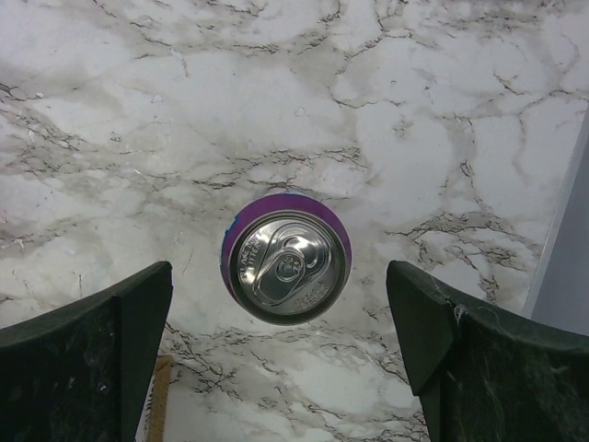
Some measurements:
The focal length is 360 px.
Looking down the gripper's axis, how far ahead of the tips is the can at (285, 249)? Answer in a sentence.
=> Counting only the direction the gripper points, the can at (285, 249) is ahead of the jaw tips by 1.4 centimeters.
